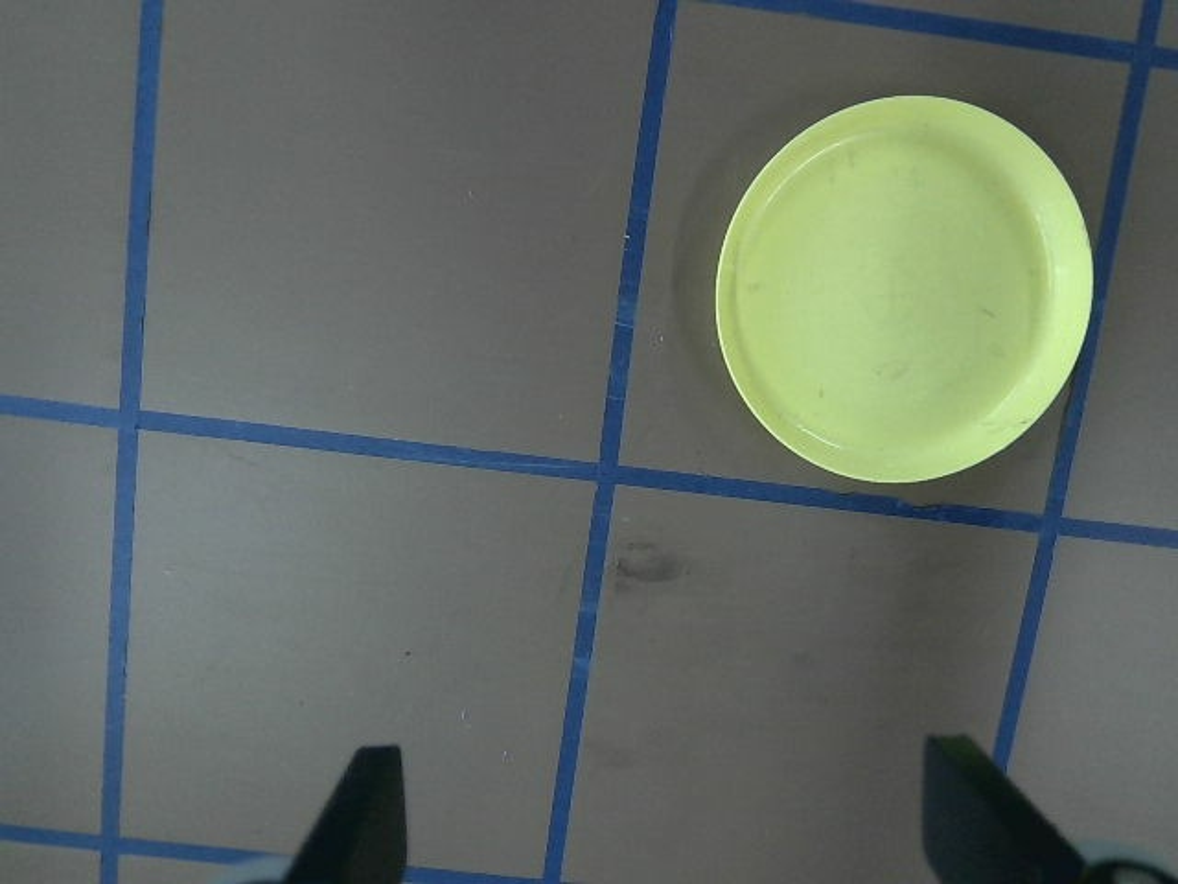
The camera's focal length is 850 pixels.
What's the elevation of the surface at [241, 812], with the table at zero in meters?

Roughly 0.000 m

